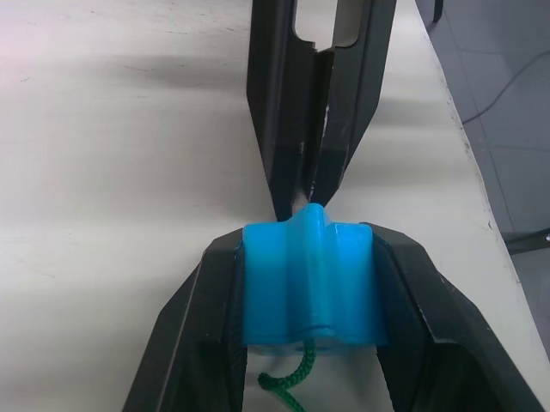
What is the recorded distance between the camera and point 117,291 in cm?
9.2

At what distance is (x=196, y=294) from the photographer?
6.5cm

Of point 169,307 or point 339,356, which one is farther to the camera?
point 339,356

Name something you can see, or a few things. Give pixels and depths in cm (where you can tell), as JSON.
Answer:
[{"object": "lace", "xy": [292, 381]}, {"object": "blue block", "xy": [309, 284], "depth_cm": 6.8}]

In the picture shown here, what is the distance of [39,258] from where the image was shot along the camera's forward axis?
0.10 meters

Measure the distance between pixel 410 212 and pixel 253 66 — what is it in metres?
0.07

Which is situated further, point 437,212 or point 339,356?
point 437,212

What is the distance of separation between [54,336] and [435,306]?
9.1 cm

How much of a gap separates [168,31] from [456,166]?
0.408 feet

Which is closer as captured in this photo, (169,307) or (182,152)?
(169,307)

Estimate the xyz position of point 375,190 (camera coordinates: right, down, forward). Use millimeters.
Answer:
(33, -5, 110)

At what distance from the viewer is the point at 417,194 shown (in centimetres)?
11.2

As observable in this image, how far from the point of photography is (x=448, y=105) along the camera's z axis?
0.430 ft

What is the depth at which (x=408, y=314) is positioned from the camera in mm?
62

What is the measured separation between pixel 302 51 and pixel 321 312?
5.7cm

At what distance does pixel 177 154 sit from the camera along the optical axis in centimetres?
11.1

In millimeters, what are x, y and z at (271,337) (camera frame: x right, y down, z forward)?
(0, 28, 70)

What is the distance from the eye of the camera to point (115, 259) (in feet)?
0.32
